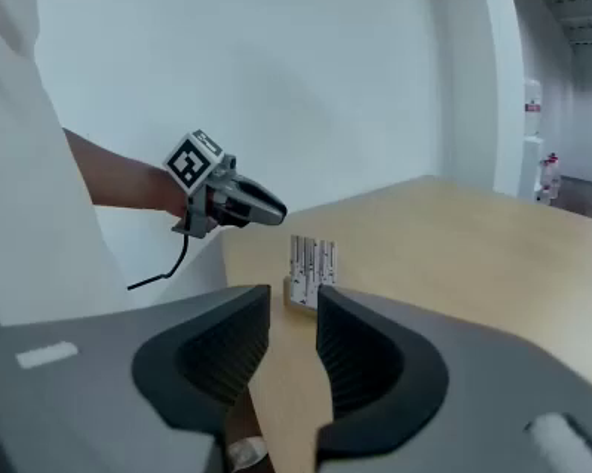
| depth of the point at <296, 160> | 27.7 inches |
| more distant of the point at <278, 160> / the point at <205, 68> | The point at <278, 160> |
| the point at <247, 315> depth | 3.9 inches |
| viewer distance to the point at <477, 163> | 36.4 inches |
